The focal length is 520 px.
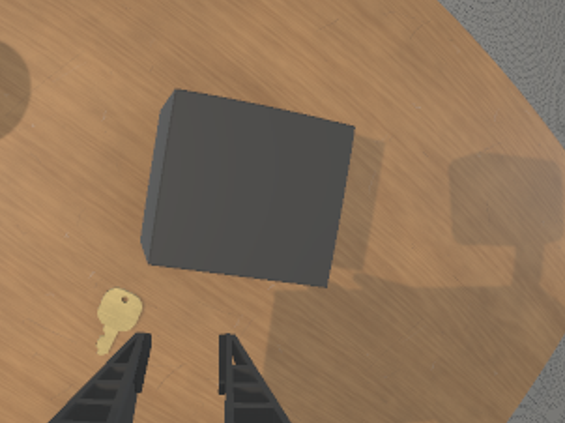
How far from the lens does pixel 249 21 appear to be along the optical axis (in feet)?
0.98

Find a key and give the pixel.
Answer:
(116, 315)

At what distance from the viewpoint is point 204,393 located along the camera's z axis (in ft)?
1.01

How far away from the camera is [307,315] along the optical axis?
0.32 metres

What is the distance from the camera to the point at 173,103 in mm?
212

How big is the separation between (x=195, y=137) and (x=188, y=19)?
0.11 m

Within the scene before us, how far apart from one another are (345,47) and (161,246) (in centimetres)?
18.1

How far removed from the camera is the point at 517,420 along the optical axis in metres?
1.52

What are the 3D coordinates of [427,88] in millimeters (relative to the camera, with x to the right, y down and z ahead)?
(98, -83, 339)

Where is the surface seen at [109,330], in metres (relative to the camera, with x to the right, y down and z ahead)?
(-0.099, 0.068, 0.284)

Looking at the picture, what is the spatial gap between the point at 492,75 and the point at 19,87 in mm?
313

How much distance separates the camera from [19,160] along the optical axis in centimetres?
26.5

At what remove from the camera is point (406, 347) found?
34.9cm

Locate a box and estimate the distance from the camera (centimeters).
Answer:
[246, 189], 22.4 centimeters

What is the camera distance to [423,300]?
0.35m
